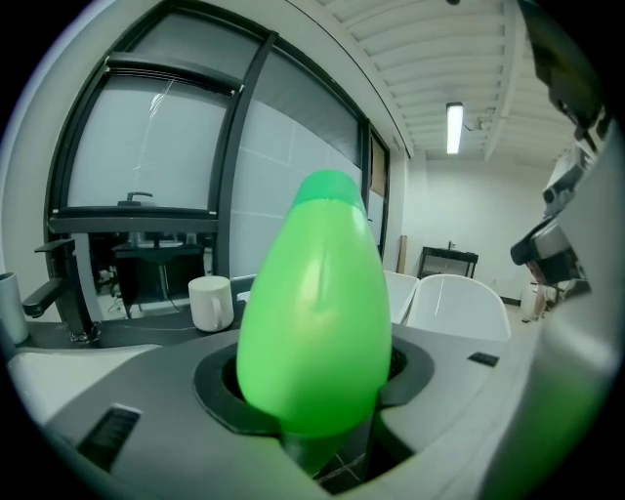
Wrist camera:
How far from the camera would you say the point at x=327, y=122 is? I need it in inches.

46.6 in

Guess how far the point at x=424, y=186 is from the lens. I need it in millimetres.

2416 mm

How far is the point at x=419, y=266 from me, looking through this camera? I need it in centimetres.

260.8 cm

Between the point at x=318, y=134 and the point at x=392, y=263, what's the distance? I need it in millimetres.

2297 mm

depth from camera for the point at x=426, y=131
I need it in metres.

1.780 m

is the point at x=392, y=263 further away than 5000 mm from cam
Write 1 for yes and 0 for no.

0

